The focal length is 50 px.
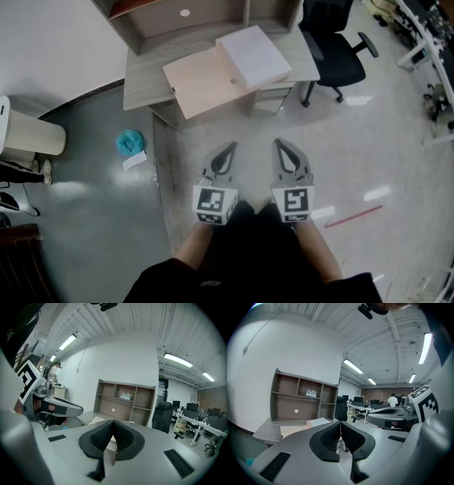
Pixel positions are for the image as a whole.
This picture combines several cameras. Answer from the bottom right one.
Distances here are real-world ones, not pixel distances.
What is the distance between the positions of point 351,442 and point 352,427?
25 mm

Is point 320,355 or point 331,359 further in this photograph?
point 331,359

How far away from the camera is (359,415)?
346.3 cm

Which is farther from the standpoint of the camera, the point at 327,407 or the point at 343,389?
the point at 343,389

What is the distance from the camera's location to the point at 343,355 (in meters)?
1.941

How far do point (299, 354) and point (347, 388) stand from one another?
403.9cm

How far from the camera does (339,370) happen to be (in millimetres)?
1028

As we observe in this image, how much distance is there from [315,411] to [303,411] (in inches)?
7.46

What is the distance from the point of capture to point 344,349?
160.9 centimetres

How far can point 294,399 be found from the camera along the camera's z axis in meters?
0.588

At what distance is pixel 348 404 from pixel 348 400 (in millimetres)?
459

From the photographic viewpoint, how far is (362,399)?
264.9 cm

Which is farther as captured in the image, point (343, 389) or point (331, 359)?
point (343, 389)

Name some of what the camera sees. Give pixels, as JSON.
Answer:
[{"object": "beige sheet", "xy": [292, 430]}]

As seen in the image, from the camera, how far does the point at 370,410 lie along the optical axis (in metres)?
2.172

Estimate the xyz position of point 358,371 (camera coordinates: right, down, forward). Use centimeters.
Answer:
(84.5, -111.5, 228.3)

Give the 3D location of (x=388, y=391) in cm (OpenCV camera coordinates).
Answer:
(425.9, -36.6, 371.8)

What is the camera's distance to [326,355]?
0.836m
